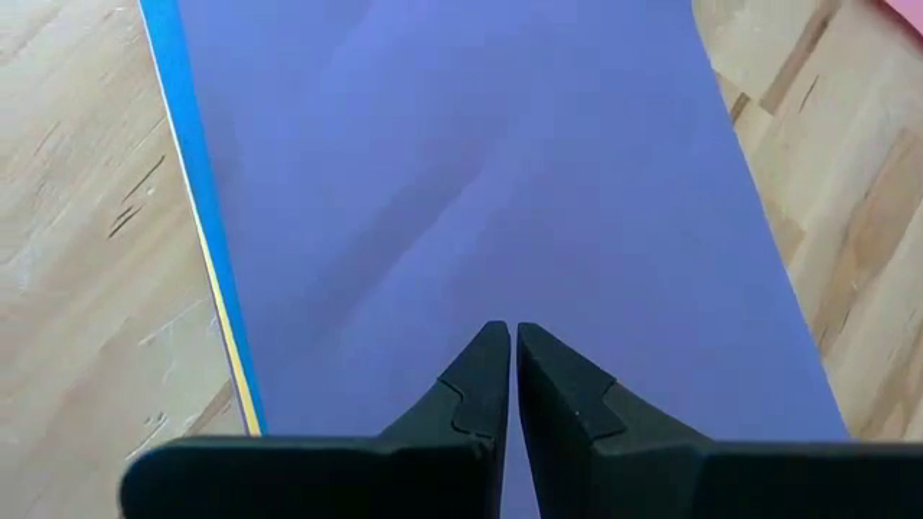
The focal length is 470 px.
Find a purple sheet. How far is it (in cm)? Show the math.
Location: (479, 165)
Edge pixels: (224, 219), (763, 219)
Span in the image = 763 - 224 = 539 px
Real span ≈ 24.0 cm
Depth = focal length × real span / span in the image = 470 × 24.0 / 539 = 20.9 cm
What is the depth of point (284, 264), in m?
0.18
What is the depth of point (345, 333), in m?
0.18
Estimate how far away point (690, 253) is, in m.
0.21
